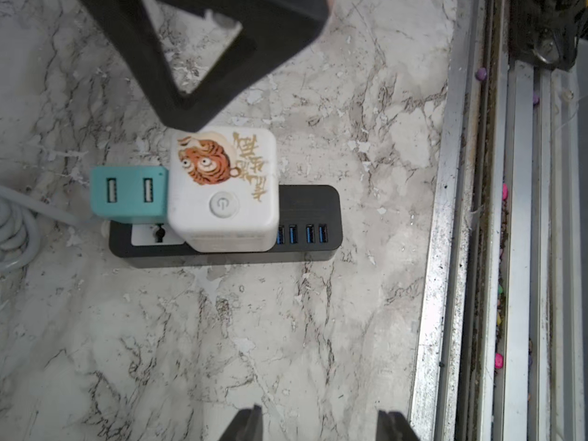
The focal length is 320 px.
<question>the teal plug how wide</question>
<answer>Around 3.8 centimetres across.</answer>
